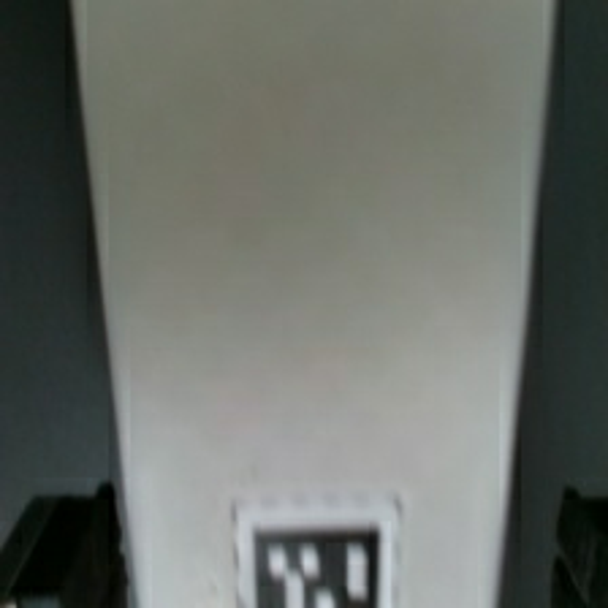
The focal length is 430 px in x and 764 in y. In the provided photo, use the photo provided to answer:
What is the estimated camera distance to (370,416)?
79mm

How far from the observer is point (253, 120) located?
0.068 m

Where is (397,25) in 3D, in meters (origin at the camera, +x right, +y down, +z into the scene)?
(0.014, -0.024, 0.066)

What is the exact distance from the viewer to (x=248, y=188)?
70 millimetres

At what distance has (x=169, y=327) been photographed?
0.075 m

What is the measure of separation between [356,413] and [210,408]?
0.088ft

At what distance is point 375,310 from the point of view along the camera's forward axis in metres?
0.075

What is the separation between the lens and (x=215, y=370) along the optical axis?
0.251ft

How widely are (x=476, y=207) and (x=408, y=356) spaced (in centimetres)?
1.8

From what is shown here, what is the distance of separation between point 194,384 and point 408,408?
39mm

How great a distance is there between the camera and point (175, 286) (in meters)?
0.073

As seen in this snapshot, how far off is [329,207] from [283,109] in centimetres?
1.2

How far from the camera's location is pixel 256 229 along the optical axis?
0.235ft

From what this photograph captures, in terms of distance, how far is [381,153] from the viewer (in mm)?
70

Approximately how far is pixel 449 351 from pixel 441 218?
14mm

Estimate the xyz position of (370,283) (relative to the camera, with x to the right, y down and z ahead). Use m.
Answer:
(0.011, -0.002, 0.074)

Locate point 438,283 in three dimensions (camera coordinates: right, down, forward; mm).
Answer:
(23, -2, 75)
